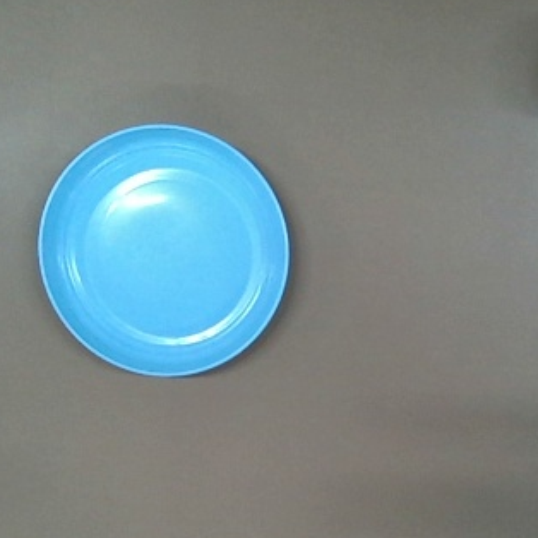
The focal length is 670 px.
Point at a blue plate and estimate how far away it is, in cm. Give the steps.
Position in the image: (165, 237)
Opposite edges: (74, 160), (253, 339)
Size in the image = √((253 - 74)² + (339 - 160)²) = 253 px
Actual size ≈ 19.9 cm
Depth = focal length · actual size / size in the image = 670 · 19.9 / 253 = 52.7 cm
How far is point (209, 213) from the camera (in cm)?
54.0
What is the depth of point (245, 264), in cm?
54.7
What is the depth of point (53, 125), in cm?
53.1
